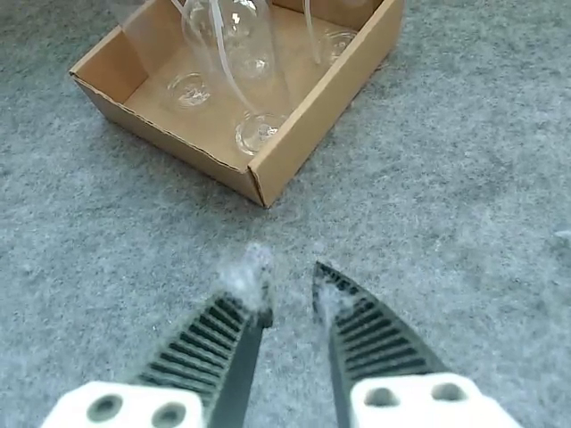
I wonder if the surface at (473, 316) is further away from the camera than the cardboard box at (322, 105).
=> no
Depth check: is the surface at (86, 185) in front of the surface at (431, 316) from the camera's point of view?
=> no
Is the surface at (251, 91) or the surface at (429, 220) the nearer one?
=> The surface at (429, 220) is closer to the camera.
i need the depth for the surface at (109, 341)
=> It's about 20.7 cm away.
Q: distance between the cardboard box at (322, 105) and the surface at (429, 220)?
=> approx 8.3 cm
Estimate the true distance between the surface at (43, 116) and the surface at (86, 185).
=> Around 8.2 cm.
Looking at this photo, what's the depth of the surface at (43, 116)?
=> About 29.6 cm from the camera.
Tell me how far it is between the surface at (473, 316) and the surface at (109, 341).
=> Just about 17.8 cm.
